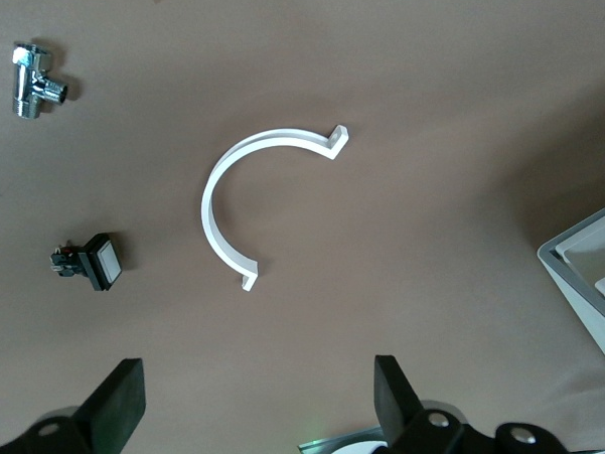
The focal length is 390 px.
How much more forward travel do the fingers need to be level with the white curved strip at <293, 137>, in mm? About 195 mm.
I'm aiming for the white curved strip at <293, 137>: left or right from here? Right.
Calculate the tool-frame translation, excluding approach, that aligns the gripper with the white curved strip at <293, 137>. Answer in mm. 17 mm right, then 116 mm up.
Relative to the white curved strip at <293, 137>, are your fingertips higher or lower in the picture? Lower.
